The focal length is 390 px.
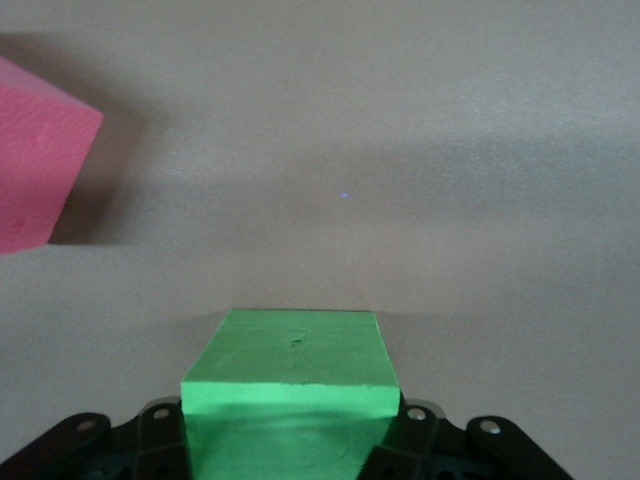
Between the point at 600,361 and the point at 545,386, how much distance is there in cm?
2.6

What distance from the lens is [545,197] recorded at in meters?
0.154

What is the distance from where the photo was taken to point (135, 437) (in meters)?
0.110

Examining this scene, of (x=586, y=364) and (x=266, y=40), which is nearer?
(x=266, y=40)

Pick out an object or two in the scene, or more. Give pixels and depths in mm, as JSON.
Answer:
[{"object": "matte green cube", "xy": [292, 372], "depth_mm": 112}]

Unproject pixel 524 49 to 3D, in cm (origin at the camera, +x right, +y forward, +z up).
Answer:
(7.5, 14.4, 7.3)

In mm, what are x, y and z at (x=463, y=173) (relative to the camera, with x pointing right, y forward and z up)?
(55, 152, 28)

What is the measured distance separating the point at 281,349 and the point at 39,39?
14.5 centimetres

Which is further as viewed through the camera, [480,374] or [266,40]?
[480,374]

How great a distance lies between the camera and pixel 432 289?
0.527 feet

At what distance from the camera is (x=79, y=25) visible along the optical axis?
5.60 inches

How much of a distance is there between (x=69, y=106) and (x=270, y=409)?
0.381 feet

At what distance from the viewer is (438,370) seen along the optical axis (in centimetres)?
16.7

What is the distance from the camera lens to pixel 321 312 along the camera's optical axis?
160 mm

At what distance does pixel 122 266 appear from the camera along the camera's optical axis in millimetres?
159

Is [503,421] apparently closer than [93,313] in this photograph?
Yes

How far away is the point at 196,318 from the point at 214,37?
11.1 centimetres

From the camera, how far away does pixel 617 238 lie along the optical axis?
0.157m
